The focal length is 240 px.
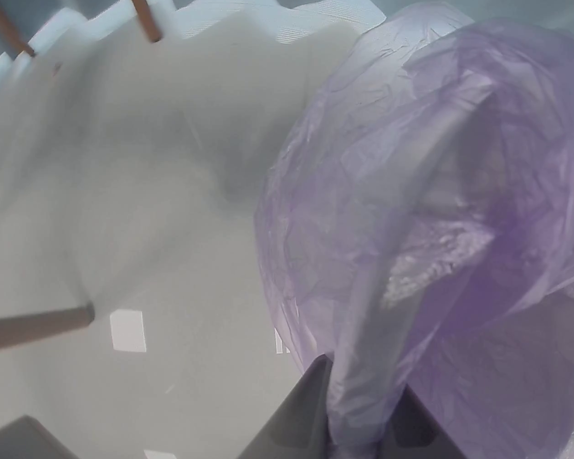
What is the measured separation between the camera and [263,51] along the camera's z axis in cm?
37.5

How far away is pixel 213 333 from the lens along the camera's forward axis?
0.31 metres

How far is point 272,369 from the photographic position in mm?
310

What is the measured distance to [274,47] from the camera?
377mm

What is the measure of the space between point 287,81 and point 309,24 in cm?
16.0

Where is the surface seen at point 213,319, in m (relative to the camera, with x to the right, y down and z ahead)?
(-0.103, 0.121, 0.315)

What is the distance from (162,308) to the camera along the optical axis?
31.3 cm

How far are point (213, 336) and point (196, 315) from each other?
0.04m

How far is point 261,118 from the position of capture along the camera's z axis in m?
0.36

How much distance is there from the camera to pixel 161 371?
0.996 feet

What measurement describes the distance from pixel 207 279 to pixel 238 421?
0.23 m

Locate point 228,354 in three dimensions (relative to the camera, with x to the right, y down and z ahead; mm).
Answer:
(-89, 171, 312)

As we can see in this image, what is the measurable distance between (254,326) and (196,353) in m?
0.10

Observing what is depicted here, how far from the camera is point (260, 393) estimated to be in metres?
0.31

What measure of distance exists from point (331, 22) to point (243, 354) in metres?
0.60

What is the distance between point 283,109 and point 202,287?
28.9 cm

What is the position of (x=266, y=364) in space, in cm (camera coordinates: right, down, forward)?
(-3.6, 18.8, 31.1)

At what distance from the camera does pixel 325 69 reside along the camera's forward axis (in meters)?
0.37
